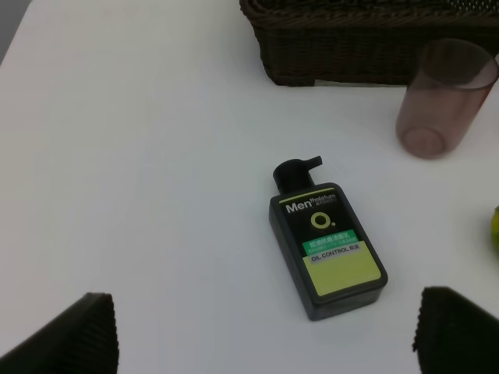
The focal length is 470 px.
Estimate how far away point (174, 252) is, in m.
0.417
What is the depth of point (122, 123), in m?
0.511
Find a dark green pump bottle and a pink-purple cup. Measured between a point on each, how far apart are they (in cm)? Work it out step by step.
Dark green pump bottle: pixel (327, 245), depth ~ 37.9 cm
Pink-purple cup: pixel (444, 97), depth ~ 40.4 cm
Gap across the image ~ 16.0 cm
Depth gap = 40.4 - 37.9 = 2.5 cm
Straight-line distance = sqrt(gap across the image**2 + depth gap**2) = sqrt(16.0**2 + 2.5**2) = 16.2 cm
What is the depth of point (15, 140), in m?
0.494
